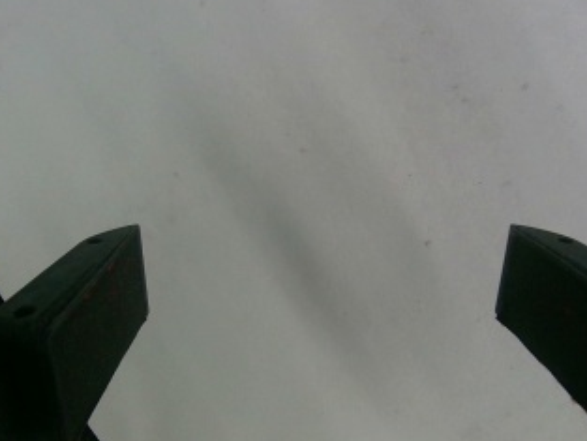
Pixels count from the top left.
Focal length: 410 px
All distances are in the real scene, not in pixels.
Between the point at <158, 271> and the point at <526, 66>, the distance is 15.6 cm.
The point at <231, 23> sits 14.9 cm from the camera.
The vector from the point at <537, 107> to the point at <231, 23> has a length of 11.4 cm.
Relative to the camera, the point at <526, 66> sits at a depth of 14.3 cm.
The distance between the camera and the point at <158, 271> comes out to 16.4 cm.
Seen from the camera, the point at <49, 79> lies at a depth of 15.6 cm.
